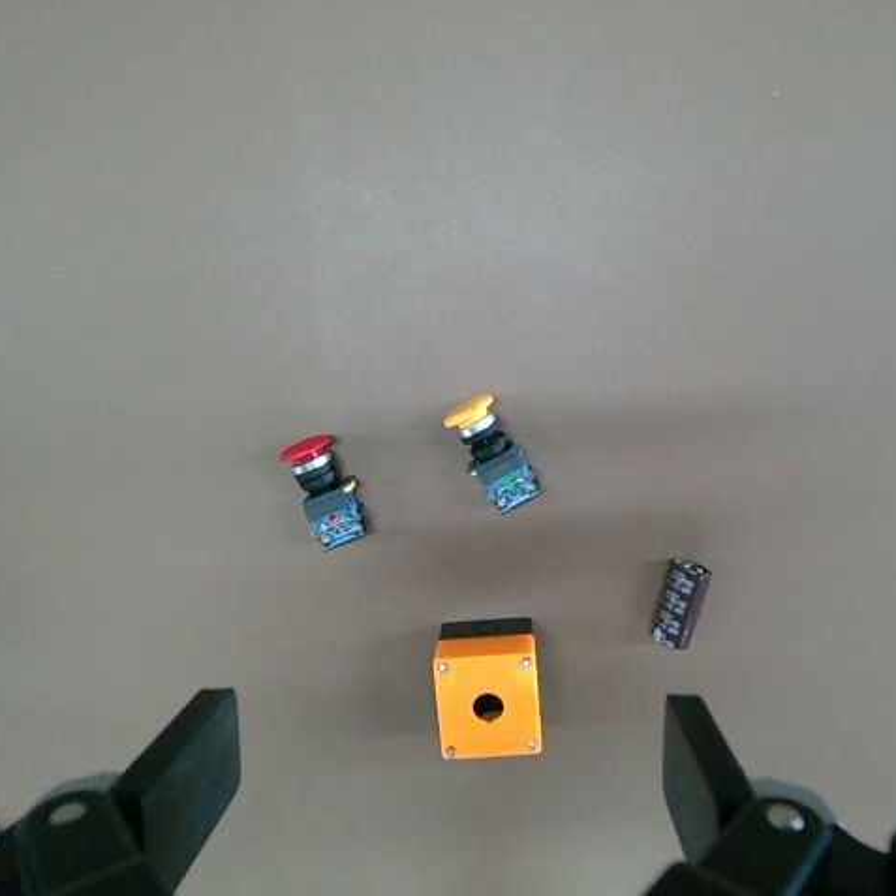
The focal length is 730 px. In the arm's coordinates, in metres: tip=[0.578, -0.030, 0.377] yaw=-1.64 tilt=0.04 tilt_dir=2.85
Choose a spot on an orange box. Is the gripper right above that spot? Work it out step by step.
Orange box: pixel (487, 662)
Spot straight below the gripper: (490, 455)
Error right in the picture ≈ -0.003 m
Error up in the picture ≈ -0.140 m
Picture right, in the arm's axes = (cos(yaw), sin(yaw)) = (cos(-1.64), sin(-1.64)) = (-0.069, -0.998)
Picture up, in the arm's axes = (-sin(yaw), cos(yaw)) = (0.998, -0.069)
Move = error right × picture right + error up × picture up = -0.003 × (-0.069, -0.998) + (-0.140) × (0.998, -0.069) = (-0.140, 0.013) m
Target = tip + move = (0.578, -0.030) + (-0.140, 0.013) = (0.438, -0.017) m
Distance to move = √((-0.140)² + 0.013²) = 0.141 m
Lined up (within 0.02 m)? 0.141 ≥ 0.02, so no
